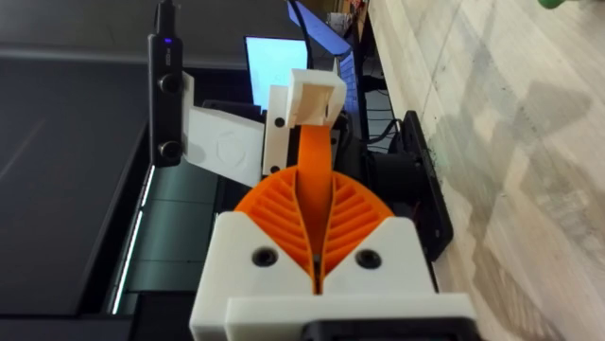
how far away is the lit computer monitor at <274, 70> from the camera in this shot
Answer in a sentence.
The lit computer monitor at <274, 70> has a depth from the camera of 202.0 cm.

Find out if point <27, 282> is farther than 100 cm from the camera
Write 1 for yes and 0 for no.
1

What's the camera depth reading for point <585, 255>? Answer in a sentence.
The distance from the camera to point <585, 255> is 19.9 cm.

Please compare point <277, 162> and point <42, 68> and say which is nearer to the camera. Answer in a sentence.
Comparing point <277, 162> with point <42, 68>, the nearer to the camera is point <277, 162>.

Is point <584, 91> or is point <58, 116> the farther one from the camera? Answer in a sentence.
Between point <584, 91> and point <58, 116>, the greater distance from the camera belongs to point <58, 116>.

